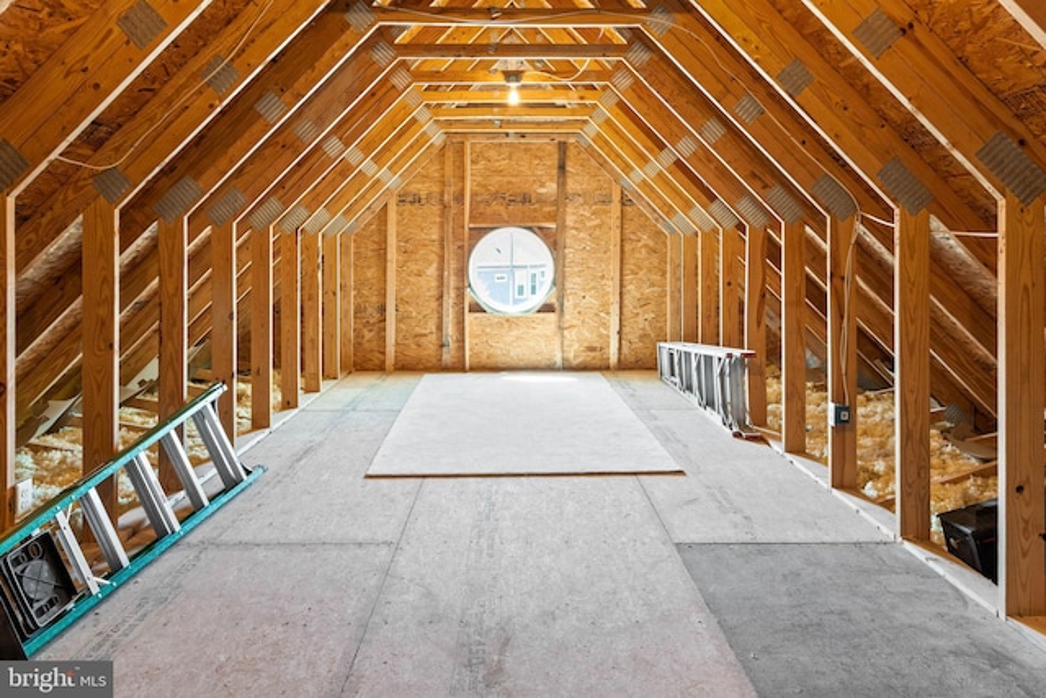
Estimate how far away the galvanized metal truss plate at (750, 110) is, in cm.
354.3
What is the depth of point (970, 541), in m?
2.56
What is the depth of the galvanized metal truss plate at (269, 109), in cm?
345.9
